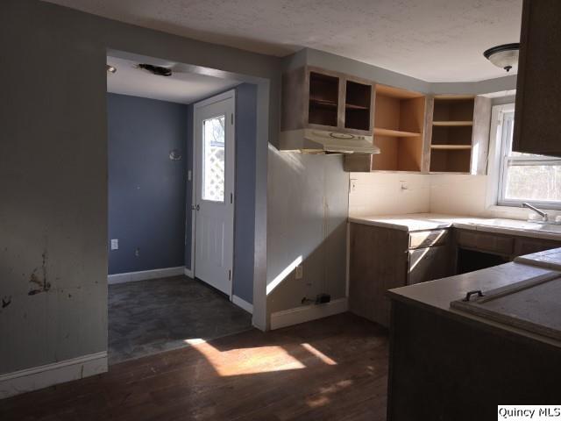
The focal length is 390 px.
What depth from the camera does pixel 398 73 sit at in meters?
3.57

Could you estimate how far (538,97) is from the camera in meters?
1.03

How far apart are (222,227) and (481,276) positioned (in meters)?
2.87

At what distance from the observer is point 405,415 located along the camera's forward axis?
1.50 m

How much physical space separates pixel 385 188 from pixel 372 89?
1.07m

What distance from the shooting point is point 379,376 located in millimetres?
2527

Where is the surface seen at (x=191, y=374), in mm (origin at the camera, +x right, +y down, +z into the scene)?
(-584, 1074, 2529)

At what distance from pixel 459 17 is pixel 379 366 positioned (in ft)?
7.54

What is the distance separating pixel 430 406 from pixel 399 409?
14 centimetres

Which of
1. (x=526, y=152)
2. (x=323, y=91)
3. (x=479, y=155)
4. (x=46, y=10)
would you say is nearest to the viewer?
(x=526, y=152)

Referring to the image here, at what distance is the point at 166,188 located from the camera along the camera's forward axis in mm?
4805

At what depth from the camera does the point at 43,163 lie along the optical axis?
226 centimetres

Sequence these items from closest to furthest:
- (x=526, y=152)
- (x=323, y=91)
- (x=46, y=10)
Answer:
(x=526, y=152) → (x=46, y=10) → (x=323, y=91)

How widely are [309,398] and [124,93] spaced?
3770mm

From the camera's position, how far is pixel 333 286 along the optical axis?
143 inches

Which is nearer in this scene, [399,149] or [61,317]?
[61,317]

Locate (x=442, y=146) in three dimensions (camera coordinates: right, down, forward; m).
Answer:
(1.60, -0.63, 3.82)

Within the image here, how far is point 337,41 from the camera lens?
279 cm

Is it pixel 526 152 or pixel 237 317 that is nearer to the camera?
pixel 526 152

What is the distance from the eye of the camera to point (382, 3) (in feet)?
7.04

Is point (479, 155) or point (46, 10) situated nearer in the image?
point (46, 10)

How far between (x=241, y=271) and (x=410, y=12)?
262 cm

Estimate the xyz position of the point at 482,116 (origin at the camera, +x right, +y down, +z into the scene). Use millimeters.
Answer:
(1996, -931, 3805)
